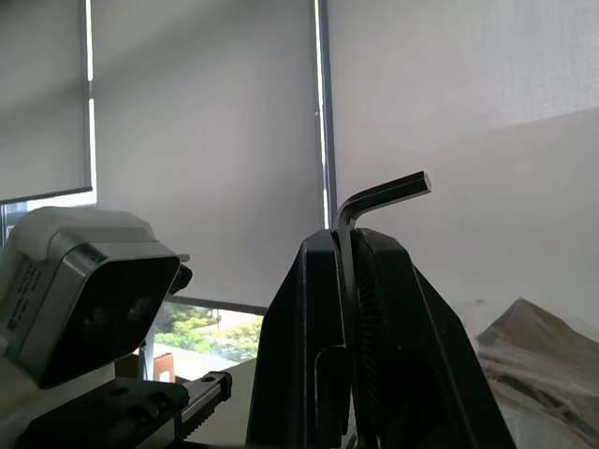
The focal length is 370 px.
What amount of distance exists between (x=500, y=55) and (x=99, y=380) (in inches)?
30.00

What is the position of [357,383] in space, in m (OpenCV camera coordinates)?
(0.012, 0.030, 0.068)

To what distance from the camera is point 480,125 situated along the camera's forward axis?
665mm

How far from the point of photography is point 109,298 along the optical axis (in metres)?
0.114

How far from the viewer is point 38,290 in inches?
4.08

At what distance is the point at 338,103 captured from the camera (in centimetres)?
81.9

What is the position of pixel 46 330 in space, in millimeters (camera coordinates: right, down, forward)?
(-71, 30, 104)

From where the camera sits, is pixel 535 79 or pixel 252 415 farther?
pixel 535 79

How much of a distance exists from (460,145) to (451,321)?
27.44 inches

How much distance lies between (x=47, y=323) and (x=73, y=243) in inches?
0.93

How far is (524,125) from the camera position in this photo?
0.625 m

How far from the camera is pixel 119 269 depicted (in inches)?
4.41

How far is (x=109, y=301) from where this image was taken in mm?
114

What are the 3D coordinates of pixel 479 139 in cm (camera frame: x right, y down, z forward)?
(33.5, -15.3, 66.3)

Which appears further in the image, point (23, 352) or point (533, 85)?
point (533, 85)

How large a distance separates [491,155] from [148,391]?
681 mm

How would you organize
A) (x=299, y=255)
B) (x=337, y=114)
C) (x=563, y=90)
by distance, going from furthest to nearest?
(x=337, y=114)
(x=563, y=90)
(x=299, y=255)

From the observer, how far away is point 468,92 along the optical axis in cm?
67.6

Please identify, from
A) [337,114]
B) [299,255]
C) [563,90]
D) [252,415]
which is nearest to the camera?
[252,415]

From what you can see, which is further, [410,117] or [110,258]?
[410,117]

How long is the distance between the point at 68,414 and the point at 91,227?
5.8 centimetres

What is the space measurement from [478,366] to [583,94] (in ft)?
2.343

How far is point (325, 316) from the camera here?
6.3cm
